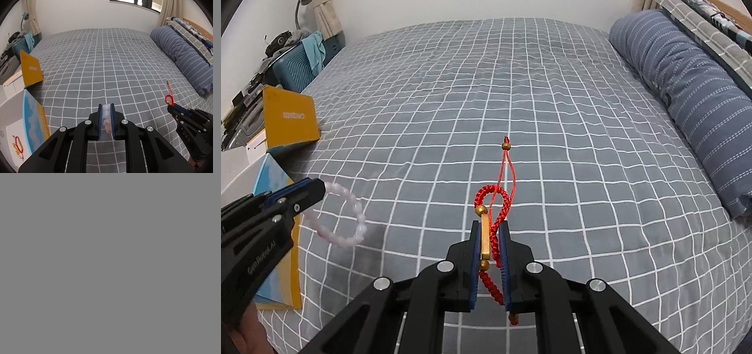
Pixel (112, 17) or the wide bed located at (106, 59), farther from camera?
Pixel (112, 17).
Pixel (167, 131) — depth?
~19.1 centimeters.
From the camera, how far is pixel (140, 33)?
~77.8 centimeters.
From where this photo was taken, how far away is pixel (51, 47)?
~61.6 centimeters.
